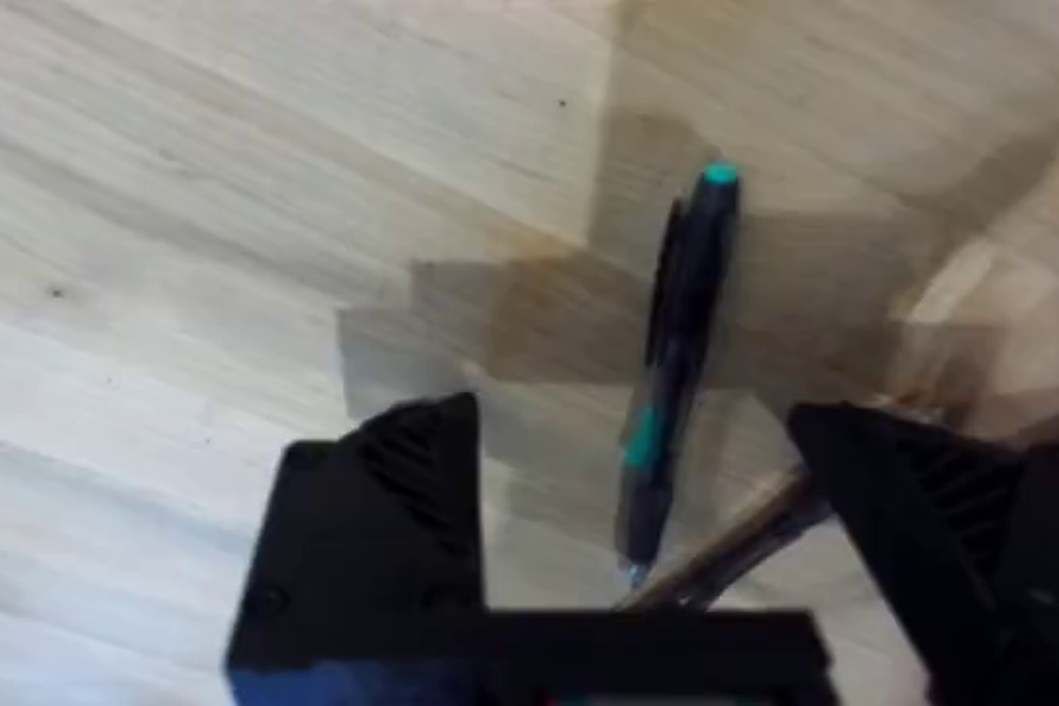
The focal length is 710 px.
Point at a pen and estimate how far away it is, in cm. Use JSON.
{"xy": [701, 222], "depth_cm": 16.8}
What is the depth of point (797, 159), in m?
0.169
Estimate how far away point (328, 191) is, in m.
0.177
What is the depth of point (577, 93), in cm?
16.2
